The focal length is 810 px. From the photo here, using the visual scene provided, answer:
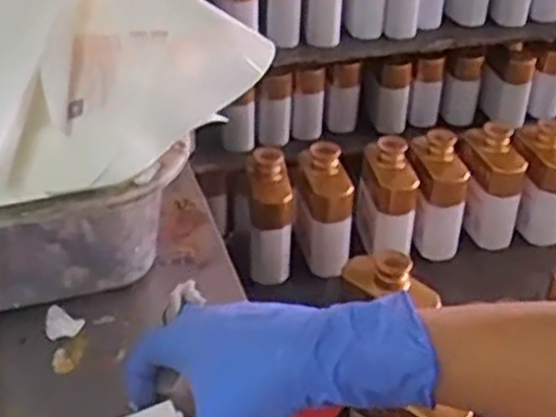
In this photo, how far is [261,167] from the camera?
99.8 centimetres

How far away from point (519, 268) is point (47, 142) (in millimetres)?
768

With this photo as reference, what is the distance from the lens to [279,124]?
134.0cm

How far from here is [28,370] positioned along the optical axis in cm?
50.1

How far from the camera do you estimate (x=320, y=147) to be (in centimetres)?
101.4

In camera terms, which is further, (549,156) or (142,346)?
(549,156)

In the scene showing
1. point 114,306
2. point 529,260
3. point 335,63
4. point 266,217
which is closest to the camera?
point 114,306

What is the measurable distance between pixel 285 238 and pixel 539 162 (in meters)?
0.35

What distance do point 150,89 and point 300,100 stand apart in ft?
2.76

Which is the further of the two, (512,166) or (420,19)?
(420,19)

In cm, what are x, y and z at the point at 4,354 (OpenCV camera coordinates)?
(-17.1, 9.1, 51.3)

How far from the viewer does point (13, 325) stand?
1.734 ft

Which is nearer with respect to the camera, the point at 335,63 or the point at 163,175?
the point at 163,175

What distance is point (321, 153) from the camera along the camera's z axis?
1.01 metres

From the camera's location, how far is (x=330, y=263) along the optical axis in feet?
3.40

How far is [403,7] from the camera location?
1.30 m

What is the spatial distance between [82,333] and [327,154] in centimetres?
55.0

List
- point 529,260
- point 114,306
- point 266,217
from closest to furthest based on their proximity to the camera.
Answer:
point 114,306
point 266,217
point 529,260

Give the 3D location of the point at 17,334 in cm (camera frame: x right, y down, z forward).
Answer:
(-16.6, 8.0, 52.3)

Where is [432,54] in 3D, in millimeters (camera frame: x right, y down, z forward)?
(255, -255, 1322)

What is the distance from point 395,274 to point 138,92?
41.5 centimetres

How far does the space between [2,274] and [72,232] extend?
0.05 metres

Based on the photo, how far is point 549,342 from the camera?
359mm
